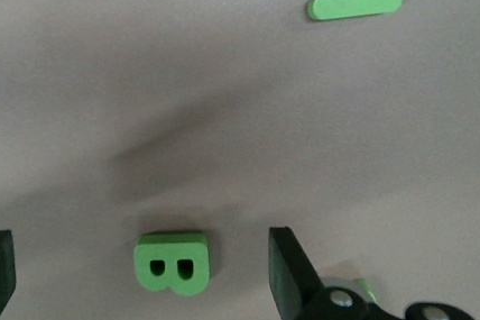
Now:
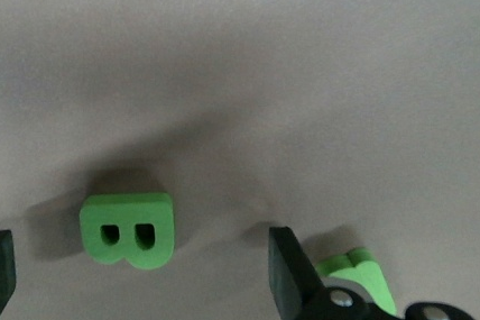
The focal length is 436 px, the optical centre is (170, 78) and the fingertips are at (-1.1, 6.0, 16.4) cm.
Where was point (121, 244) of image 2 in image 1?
[166, 275]
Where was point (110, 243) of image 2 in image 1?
[157, 274]
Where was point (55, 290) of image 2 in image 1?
[109, 310]
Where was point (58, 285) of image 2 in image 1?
[112, 306]
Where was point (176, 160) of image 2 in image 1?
[210, 205]
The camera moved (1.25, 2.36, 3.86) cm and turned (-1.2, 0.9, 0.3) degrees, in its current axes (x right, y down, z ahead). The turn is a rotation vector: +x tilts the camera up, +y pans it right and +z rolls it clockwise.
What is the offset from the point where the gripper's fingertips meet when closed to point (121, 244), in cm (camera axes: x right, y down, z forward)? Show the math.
Match in image 1: (166, 275)
Lens distortion: small
With the camera's turn undone = (166, 275) rotated by (1.2, -0.9, -0.3) degrees = (160, 264)
Disparity in x = 160 − 121 = 39 px
Pixels from centre = 160 − 170 = -10 px
Depth = (focal length × move right − pixels from centre × move ahead) ÷ disparity = (436 × 1.25 − (-10) × 3.86) ÷ 39 = (545 − (-38.6)) ÷ 39 = 583.6 ÷ 39 = 15.0 cm
Right of the camera = (x − centre x) × depth ÷ focal length = (121 − 170) × 15.0 ÷ 436 = -1.7 cm
Down from the camera = (y − centre y) × depth ÷ focal length = (244 − 78) × 15.0 ÷ 436 = 5.7 cm
From the fingertips = (right, down, depth) − fingertips = (-1.7, 5.7, 15.0) − (-1.1, 6.0, 16.4) = (-0.6, -0.3, -1.4) cm
Would the fingertips close on that exact spot? yes
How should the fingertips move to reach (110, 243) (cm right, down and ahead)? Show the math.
Match in image 1: (157, 274)
Lens distortion: small
With the camera's turn undone = (157, 274) rotated by (1.2, -0.9, -0.3) degrees = (151, 263)
Disparity in x = 151 − 110 = 41 px
Pixels from centre = 151 − 170 = -19 px
Depth = (focal length × move right − pixels from centre × move ahead) ÷ disparity = (436 × 1.25 − (-19) × 3.86) ÷ 41 = (545 − (-73.34)) ÷ 41 = 618.34 ÷ 41 = 15.1 cm
Right of the camera = (x − centre x) × depth ÷ focal length = (110 − 170) × 15.1 ÷ 436 = -2.1 cm
Down from the camera = (y − centre y) × depth ÷ focal length = (243 − 78) × 15.1 ÷ 436 = 5.7 cm
From the fingertips = (right, down, depth) − fingertips = (-2.1, 5.7, 15.1) − (-1.1, 6.0, 16.4) = (-1.0, -0.3, -1.3) cm
Would the fingertips close on that exact spot? yes
